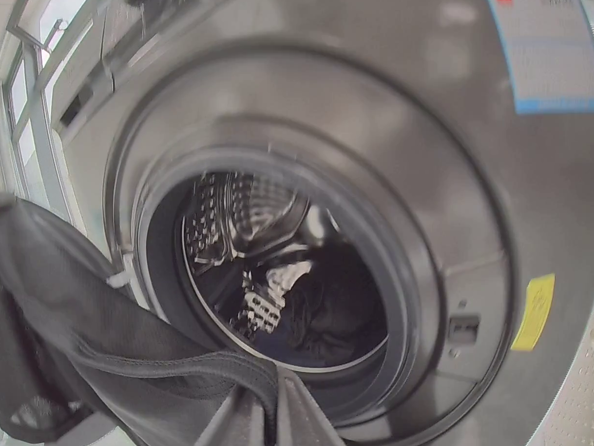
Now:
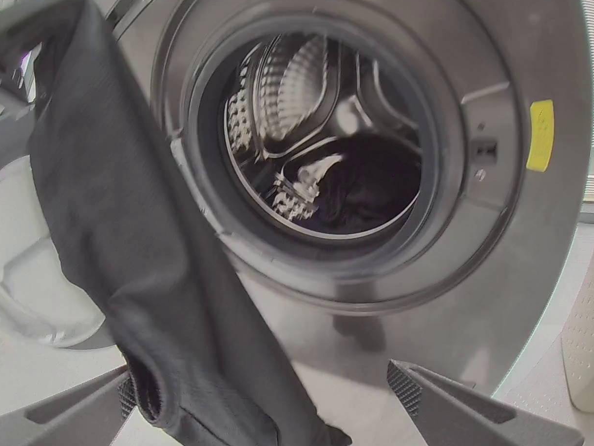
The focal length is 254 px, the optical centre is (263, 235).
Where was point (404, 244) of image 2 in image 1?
[364, 405]
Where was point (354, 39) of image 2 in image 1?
[313, 191]
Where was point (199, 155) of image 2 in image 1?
[149, 276]
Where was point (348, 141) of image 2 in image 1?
[318, 250]
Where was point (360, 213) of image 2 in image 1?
[325, 341]
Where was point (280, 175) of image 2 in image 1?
[249, 275]
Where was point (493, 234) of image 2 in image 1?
[466, 404]
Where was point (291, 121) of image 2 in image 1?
[260, 223]
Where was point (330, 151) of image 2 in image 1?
[300, 257]
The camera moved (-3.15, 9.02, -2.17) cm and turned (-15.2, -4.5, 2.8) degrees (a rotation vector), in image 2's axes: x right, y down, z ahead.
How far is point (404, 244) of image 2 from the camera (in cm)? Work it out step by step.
Same point in image 1: (364, 405)
Lens distortion: too large to triangulate
Estimated depth ≈ 25.4 cm
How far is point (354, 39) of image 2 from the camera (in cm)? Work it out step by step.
Same point in image 1: (313, 191)
Lens distortion: too large to triangulate
Estimated depth ≈ 17.1 cm
